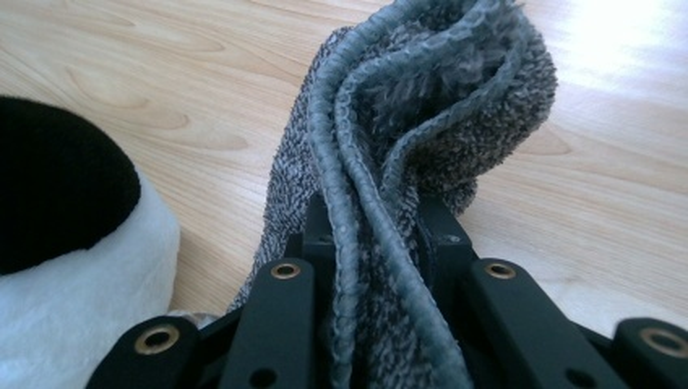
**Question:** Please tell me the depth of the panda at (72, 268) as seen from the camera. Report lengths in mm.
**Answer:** Roughly 121 mm.

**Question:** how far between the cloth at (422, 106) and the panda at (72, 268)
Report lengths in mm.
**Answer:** Roughly 128 mm.

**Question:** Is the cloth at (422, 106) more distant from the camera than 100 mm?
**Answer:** No.

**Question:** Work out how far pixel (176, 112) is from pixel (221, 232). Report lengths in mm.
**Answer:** Roughly 100 mm.

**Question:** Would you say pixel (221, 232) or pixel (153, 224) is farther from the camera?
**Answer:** Pixel (221, 232).

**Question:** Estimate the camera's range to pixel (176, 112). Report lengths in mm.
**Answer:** Roughly 236 mm.

